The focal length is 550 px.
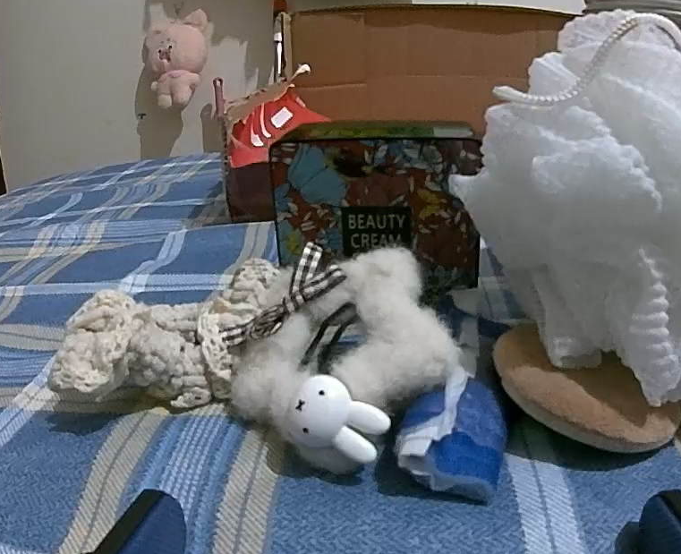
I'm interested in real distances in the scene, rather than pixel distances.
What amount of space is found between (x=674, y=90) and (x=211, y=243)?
213mm

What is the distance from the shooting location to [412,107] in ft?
1.662

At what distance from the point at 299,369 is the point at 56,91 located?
5.353ft

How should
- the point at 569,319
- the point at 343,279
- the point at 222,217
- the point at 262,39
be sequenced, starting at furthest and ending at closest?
the point at 262,39 > the point at 222,217 > the point at 343,279 > the point at 569,319

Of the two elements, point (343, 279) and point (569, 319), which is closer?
point (569, 319)

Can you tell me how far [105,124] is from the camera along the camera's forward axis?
4.735ft

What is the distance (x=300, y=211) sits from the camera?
179 mm

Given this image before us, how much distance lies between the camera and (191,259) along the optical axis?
25.2cm

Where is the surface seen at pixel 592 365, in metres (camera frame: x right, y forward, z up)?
(0.062, 0.124, -0.021)

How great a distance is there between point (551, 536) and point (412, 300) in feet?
0.220

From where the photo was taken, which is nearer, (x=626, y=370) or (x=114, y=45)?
(x=626, y=370)

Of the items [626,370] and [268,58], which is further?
[268,58]

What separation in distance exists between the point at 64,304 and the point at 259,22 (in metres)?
1.289

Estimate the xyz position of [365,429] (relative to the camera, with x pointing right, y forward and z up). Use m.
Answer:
(0.005, 0.118, -0.033)

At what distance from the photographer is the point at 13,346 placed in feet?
0.618

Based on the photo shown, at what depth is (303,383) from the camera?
12.2 centimetres

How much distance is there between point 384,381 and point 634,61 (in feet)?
0.318

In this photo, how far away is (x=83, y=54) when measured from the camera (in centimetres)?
136.5

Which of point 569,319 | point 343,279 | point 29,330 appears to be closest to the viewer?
point 569,319

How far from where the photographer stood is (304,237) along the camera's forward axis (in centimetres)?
18.3

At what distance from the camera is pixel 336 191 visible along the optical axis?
0.573 ft

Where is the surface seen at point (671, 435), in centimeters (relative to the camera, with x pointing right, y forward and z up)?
(8.3, 11.5, -3.8)
